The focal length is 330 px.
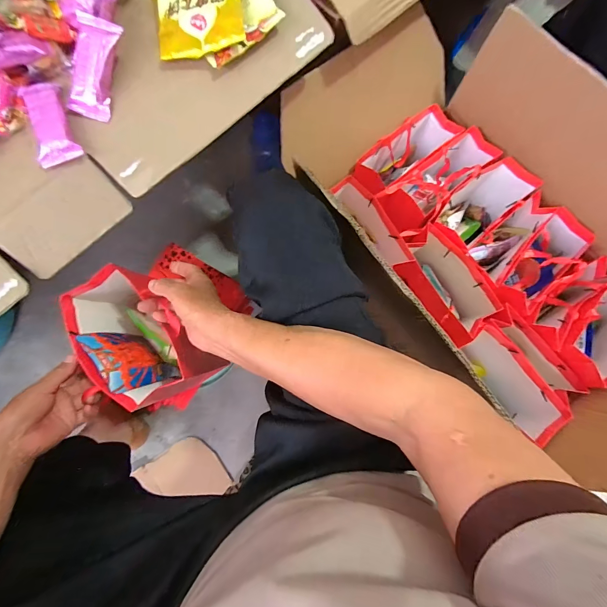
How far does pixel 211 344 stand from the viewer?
36.4cm

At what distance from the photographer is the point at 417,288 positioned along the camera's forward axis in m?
0.560

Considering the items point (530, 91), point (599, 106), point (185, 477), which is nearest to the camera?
point (599, 106)

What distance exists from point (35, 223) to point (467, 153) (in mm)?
701

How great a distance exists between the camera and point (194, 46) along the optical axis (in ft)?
1.257

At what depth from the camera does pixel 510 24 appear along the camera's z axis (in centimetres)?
48.6

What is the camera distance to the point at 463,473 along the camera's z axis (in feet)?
0.658

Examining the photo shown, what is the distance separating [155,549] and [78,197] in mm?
407

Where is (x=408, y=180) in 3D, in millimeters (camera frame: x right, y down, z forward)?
(185, -217, 583)

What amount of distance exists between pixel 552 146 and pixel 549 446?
0.484m

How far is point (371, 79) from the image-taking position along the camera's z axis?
74.5 cm

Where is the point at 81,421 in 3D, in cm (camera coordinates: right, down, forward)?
(-29.8, 15.8, 45.0)

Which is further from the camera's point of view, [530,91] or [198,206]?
[198,206]

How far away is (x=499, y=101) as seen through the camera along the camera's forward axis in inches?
22.28

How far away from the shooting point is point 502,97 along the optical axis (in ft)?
1.830

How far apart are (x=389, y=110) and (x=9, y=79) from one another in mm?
705

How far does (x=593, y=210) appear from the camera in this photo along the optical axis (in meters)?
0.568

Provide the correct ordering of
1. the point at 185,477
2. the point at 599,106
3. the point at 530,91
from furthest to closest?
the point at 185,477 > the point at 530,91 > the point at 599,106

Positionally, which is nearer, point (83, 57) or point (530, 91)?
point (83, 57)

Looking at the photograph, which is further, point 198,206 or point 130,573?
point 198,206

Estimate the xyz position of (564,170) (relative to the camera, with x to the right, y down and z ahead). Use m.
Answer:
(0.450, -0.229, 0.565)

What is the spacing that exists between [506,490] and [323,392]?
15.7 cm

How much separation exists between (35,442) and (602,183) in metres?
0.884
